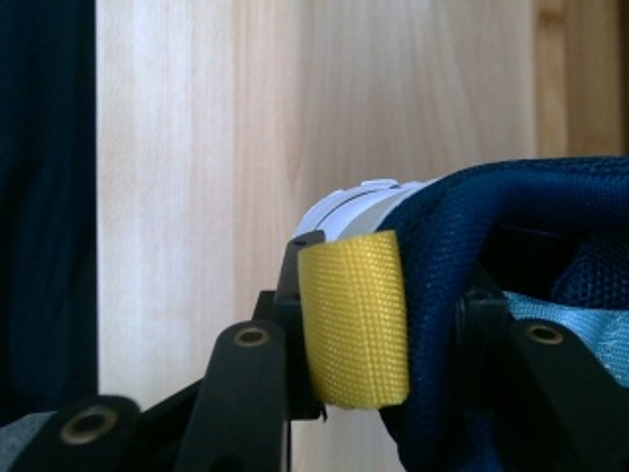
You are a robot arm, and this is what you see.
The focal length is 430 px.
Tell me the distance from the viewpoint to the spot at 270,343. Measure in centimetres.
7.2 centimeters
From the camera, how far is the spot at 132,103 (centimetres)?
27.4 centimeters
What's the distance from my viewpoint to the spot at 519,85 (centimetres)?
31.8 centimeters
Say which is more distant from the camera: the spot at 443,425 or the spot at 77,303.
the spot at 77,303
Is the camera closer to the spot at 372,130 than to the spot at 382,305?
no
